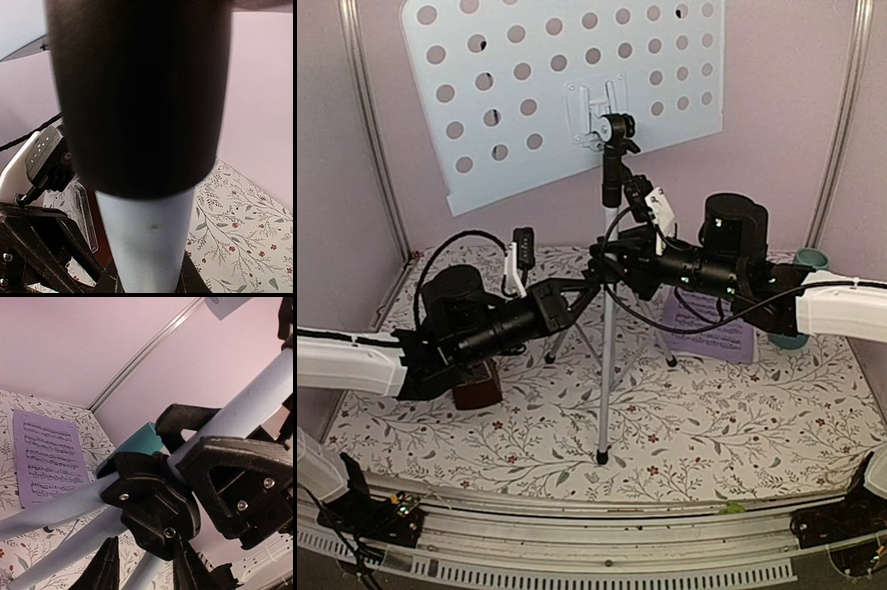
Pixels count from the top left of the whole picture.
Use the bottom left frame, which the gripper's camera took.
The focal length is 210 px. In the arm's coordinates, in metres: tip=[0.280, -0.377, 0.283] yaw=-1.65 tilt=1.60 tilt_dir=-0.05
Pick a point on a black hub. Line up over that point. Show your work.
Black hub: at (147, 504)
Where the gripper would land: (146, 545)
Error right in the image ≈ -0.015 m
Error up in the image ≈ 0.008 m
Image right, in the arm's axes = (cos(yaw), sin(yaw)) = (cos(-1.65), sin(-1.65)) = (-0.079, -0.997)
Image up, in the arm's axes = (-sin(yaw), cos(yaw)) = (0.997, -0.079)
Move = error right × image right + error up × image up = -0.015 × (-0.079, -0.997) + 0.008 × (0.997, -0.079) = (0.009, 0.014) m
Goal = tip + move = (0.280, -0.377) + (0.009, 0.014) = (0.289, -0.363) m
Distance to move = √(0.009² + 0.014²) = 0.017 m
Already lined up (within 0.02 m)? 0.017 < 0.02, so yes
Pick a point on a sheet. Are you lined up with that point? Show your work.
Sheet: at (49, 458)
Where the gripper would land: (146, 545)
Error right in the image ≈ -0.070 m
Error up in the image ≈ 0.349 m
Image right, in the arm's axes = (cos(yaw), sin(yaw)) = (cos(-1.65), sin(-1.65)) = (-0.079, -0.997)
Image up, in the arm's axes = (-sin(yaw), cos(yaw)) = (0.997, -0.079)
Move = error right × image right + error up × image up = -0.070 × (-0.079, -0.997) + 0.349 × (0.997, -0.079) = (0.353, 0.042) m
Goal = tip + move = (0.280, -0.377) + (0.353, 0.042) = (0.633, -0.335) m
Distance to move = √(0.353² + 0.042²) = 0.355 m
Lined up (within 0.02 m)? 0.355 ≥ 0.02, so no
